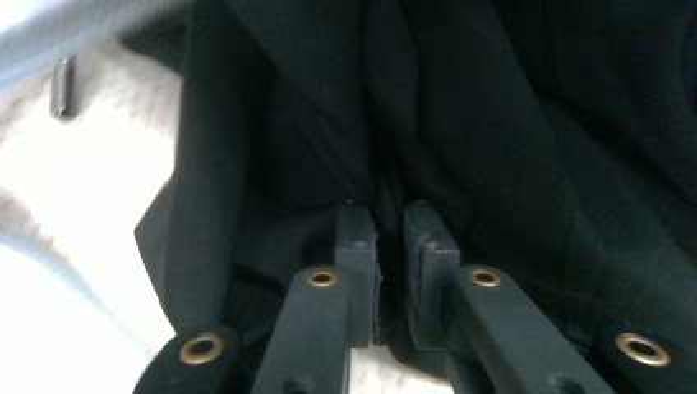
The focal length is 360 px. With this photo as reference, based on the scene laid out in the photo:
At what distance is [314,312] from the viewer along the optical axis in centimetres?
6.3

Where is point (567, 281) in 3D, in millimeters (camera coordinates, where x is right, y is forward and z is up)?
(55, 88, -21)

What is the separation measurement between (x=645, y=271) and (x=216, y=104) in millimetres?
113

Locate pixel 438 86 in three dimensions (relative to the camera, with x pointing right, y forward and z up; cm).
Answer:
(2.3, 9.0, 2.8)

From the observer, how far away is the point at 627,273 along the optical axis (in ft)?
0.285

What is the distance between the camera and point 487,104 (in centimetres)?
8.6

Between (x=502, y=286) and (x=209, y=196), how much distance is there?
0.069 m

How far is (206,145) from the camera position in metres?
0.087

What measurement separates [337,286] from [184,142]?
0.173 ft

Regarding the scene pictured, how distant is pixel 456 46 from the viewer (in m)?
0.087

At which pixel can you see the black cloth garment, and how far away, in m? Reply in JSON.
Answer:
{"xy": [508, 123], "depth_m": 0.085}

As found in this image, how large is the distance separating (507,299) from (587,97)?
5.9 centimetres

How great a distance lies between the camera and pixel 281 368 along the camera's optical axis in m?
0.052

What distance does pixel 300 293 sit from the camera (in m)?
0.067

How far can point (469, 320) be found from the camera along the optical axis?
0.065 metres
